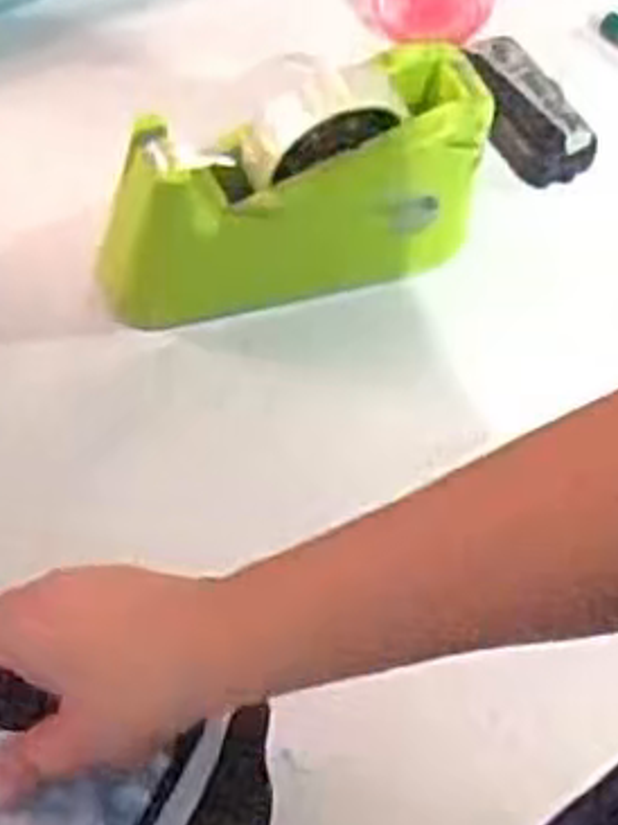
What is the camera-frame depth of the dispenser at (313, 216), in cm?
72.0
